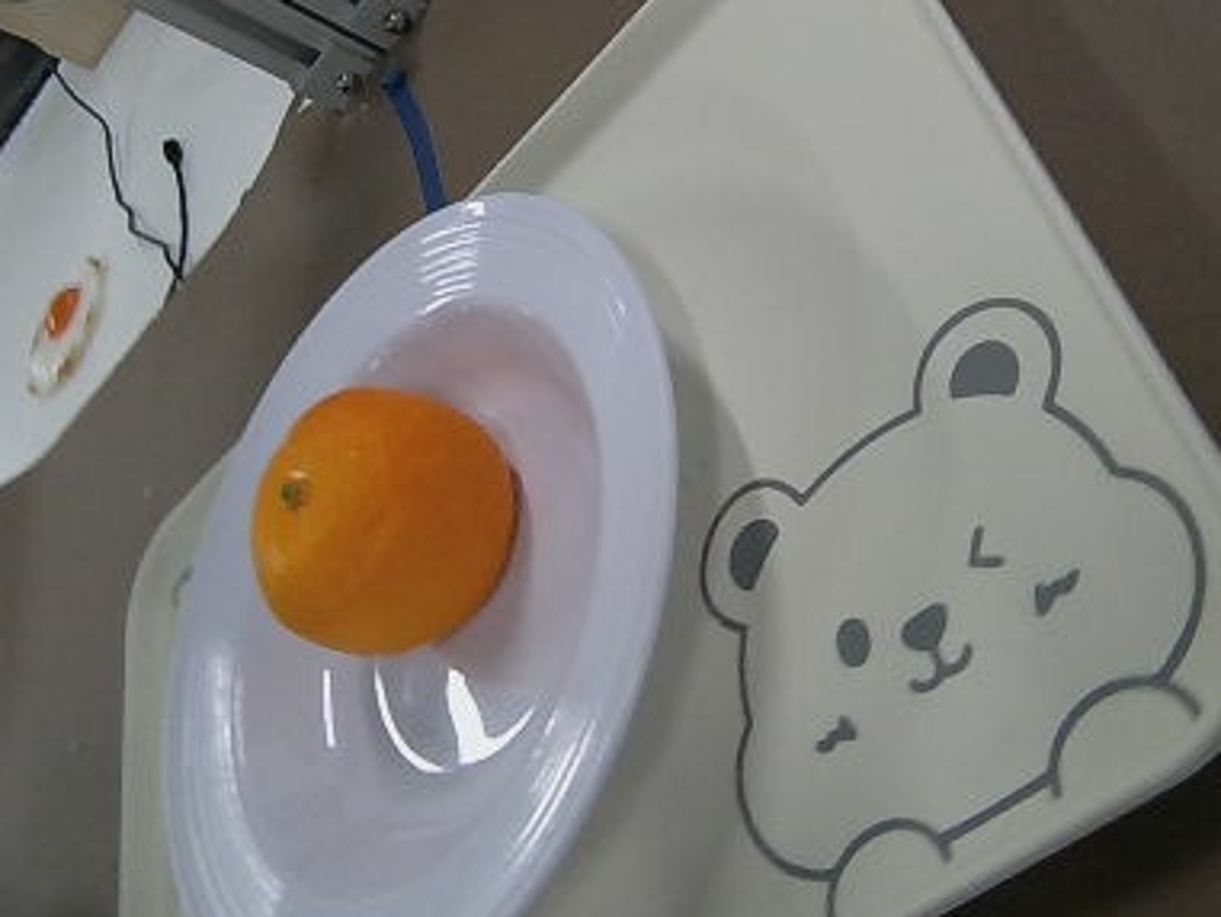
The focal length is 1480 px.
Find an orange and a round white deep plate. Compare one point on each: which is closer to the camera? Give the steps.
Orange: at (389, 498), depth ≈ 38.9 cm
Round white deep plate: at (366, 809), depth ≈ 43.2 cm
Compare the depths: 38.9 < 43.2
Answer: orange
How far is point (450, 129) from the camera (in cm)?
52.4
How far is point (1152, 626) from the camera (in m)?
0.266
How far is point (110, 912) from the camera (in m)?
0.526
